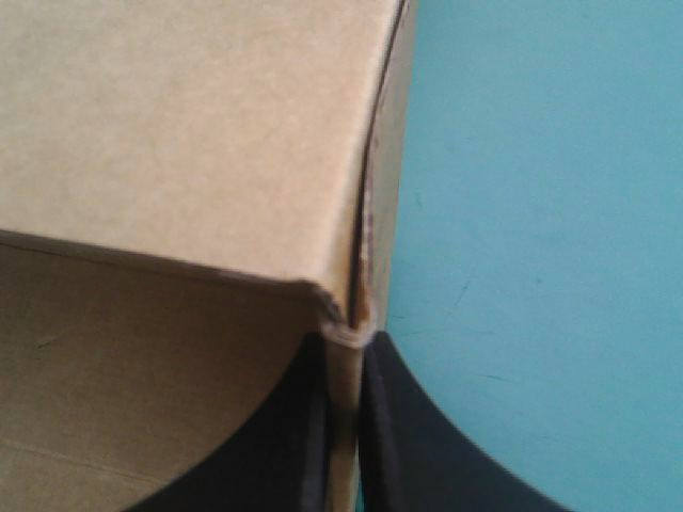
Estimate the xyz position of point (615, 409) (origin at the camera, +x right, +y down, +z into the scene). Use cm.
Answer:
(12.9, 8.4, 25.0)

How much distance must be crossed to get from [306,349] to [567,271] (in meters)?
0.204

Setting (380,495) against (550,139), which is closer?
(380,495)

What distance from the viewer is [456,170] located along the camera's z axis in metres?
0.294

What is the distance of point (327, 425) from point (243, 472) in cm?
2.5

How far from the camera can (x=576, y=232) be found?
10.90 inches

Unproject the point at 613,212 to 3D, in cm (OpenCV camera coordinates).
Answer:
(14.3, -1.0, 27.8)

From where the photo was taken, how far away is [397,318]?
272 mm

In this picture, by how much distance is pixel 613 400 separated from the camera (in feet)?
0.823

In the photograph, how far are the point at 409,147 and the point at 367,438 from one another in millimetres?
227

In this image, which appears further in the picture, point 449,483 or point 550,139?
point 550,139

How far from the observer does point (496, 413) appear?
25.4 cm

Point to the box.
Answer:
(192, 139)

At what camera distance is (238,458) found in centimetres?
7.1

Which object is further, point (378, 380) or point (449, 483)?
point (378, 380)

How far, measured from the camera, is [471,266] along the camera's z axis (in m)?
0.277

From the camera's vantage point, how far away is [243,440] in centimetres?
7.6

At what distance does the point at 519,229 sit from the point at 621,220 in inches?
2.04
